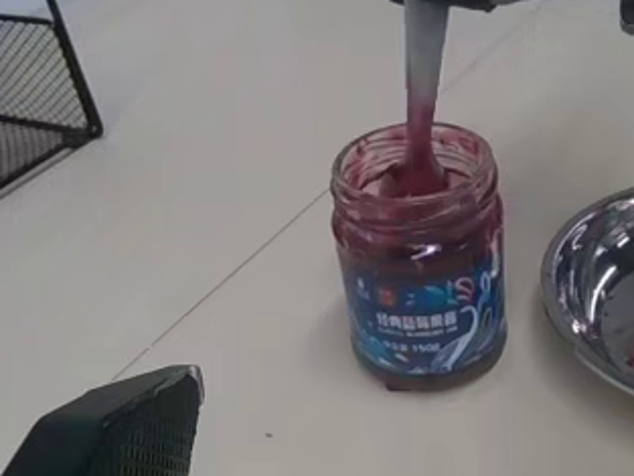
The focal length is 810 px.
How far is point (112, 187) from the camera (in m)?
0.417
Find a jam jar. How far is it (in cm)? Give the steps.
Location: (418, 256)
Edges: (340, 261), (500, 253)
Apparent size = √((500 - 340)² + (261 - 253)²) = 160 px
True size ≈ 5.1 cm
Distance from the camera = focal length · true size / apparent size = 810 · 5.1 / 160 = 25.8 cm
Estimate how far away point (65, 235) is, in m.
0.384
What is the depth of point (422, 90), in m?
0.247
